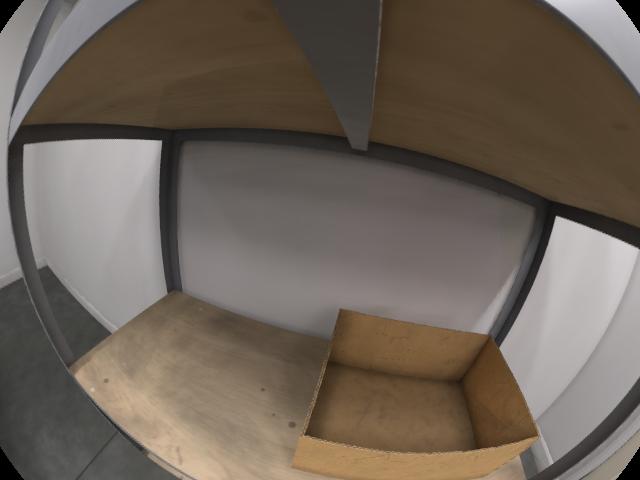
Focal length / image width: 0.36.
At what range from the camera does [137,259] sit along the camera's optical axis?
66.0 centimetres

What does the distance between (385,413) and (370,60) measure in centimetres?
52.1

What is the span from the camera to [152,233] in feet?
1.989

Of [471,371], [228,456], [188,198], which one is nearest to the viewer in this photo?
[228,456]

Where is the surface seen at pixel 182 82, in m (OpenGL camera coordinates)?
(-0.125, 0.143, -0.147)

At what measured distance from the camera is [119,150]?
1.812 feet

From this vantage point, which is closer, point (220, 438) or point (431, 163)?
point (220, 438)

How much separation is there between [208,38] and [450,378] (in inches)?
27.52

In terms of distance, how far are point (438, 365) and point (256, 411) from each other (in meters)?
0.411

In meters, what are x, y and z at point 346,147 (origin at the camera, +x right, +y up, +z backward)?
(0.053, 0.184, -0.430)

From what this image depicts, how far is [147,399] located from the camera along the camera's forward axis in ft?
0.896

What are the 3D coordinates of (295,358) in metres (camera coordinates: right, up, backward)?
(-0.057, -0.278, -0.488)

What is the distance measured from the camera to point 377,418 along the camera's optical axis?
1.134 ft

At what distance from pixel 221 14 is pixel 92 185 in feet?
3.678

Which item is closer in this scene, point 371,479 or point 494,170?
point 371,479

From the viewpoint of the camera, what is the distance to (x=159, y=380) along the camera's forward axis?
1.069 ft

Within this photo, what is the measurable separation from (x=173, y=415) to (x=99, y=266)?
3.234 ft

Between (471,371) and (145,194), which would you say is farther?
(145,194)

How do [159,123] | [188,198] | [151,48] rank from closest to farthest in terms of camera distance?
[151,48]
[159,123]
[188,198]

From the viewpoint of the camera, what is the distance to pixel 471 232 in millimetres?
433

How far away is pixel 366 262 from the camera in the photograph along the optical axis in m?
0.499

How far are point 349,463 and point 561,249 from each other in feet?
2.311

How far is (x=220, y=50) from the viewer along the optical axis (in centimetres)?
9.7
